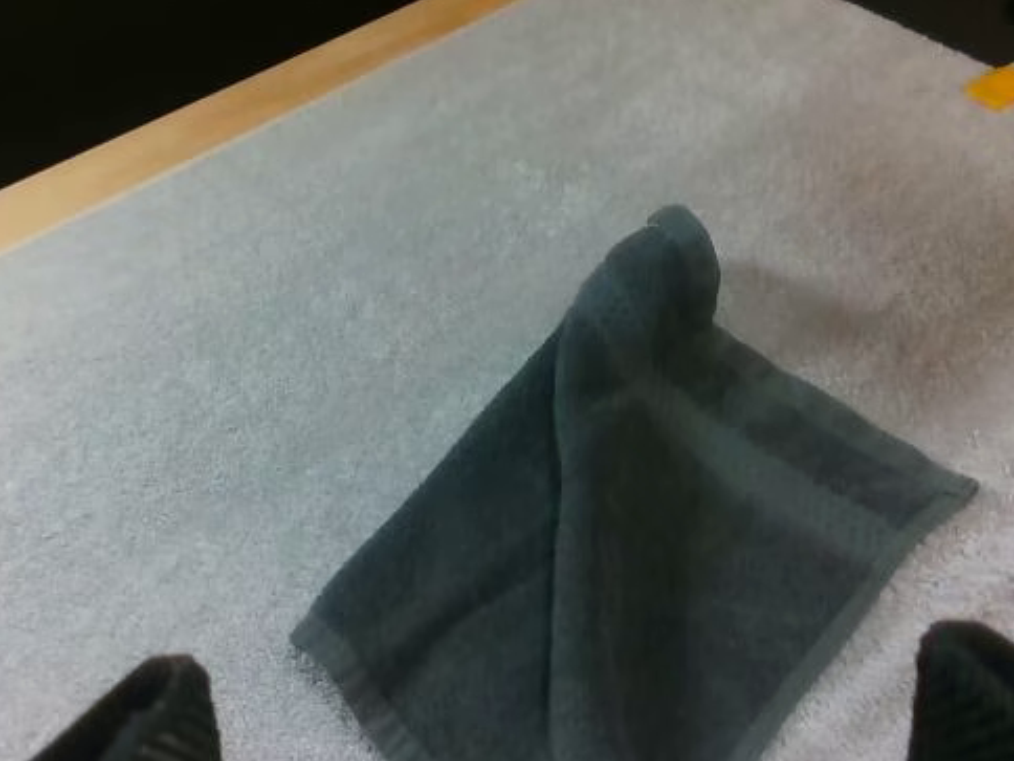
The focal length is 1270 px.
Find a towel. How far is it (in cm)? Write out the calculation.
Position in the image: (572, 640)
Opposite edges: (460, 440), (784, 715)
Size in the image = sqrt((784 - 460)^2 + (715 - 440)^2) = 425 px
Physical size: about 17.2 cm
Distance = focal length * physical size / size in the image = 1270 * 17.2 / 425 = 51.4 cm
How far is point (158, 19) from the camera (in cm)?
81.0
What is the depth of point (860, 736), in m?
0.446
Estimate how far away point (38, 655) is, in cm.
49.0
